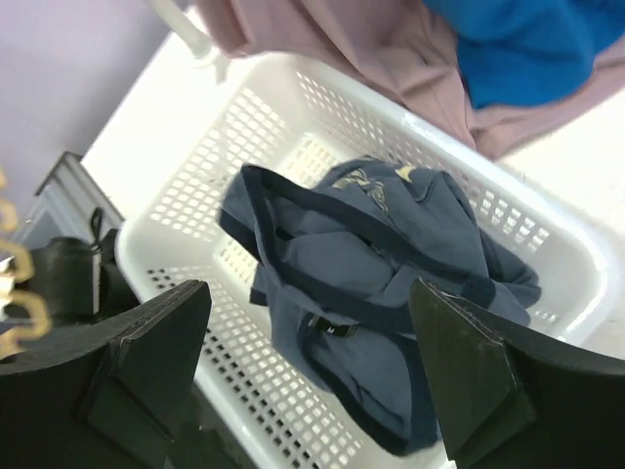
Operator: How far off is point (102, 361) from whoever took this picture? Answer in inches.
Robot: 3 in.
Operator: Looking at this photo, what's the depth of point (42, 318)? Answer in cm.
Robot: 36 cm.
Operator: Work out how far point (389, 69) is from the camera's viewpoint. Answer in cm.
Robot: 35 cm.
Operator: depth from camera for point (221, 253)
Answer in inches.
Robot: 18 in.
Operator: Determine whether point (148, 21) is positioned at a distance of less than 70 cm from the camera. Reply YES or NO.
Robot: YES.
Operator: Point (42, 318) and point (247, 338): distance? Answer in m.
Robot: 0.19 m.
